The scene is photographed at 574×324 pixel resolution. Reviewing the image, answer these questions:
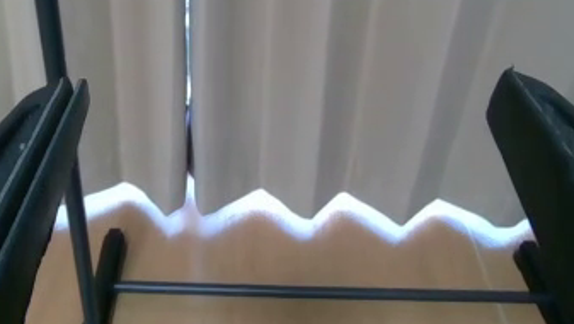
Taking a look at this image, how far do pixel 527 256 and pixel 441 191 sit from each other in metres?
0.19

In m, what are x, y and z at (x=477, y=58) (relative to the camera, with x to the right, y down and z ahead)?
(0.302, -0.166, 0.896)

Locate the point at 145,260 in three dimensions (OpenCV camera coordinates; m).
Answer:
(-0.254, 0.174, 0.989)

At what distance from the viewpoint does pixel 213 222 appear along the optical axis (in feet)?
3.50

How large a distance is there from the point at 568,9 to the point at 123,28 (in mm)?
676

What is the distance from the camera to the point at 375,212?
1104mm

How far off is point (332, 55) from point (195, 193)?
1.233ft

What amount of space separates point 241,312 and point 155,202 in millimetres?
271

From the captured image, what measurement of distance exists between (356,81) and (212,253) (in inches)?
15.79

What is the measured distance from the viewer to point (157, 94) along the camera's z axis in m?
0.91

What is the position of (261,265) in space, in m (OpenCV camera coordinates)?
(-0.048, 0.182, 1.005)

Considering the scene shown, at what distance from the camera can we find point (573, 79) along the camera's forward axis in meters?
0.89

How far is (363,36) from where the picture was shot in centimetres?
86.9

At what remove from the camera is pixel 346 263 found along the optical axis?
1.03 m

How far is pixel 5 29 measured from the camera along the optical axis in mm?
861

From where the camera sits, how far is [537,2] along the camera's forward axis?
836 mm

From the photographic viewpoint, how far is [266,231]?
1065mm

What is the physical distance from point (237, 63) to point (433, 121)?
339 millimetres
